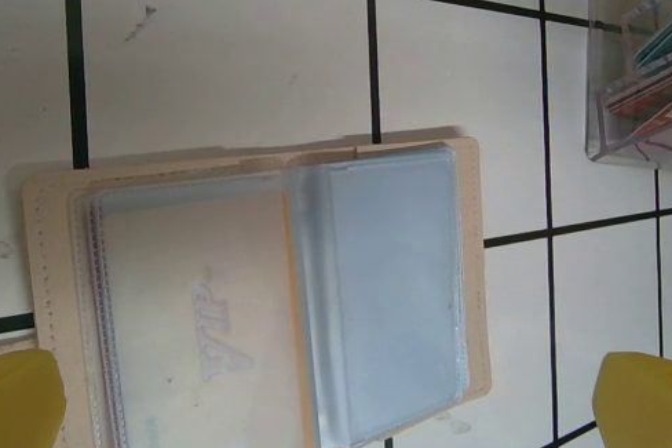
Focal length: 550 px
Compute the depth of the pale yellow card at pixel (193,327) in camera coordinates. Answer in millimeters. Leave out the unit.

154

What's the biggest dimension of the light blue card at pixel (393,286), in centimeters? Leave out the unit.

9.8

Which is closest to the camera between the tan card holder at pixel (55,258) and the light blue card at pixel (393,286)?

tan card holder

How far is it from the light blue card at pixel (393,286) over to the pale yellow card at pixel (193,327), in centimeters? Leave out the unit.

7.2

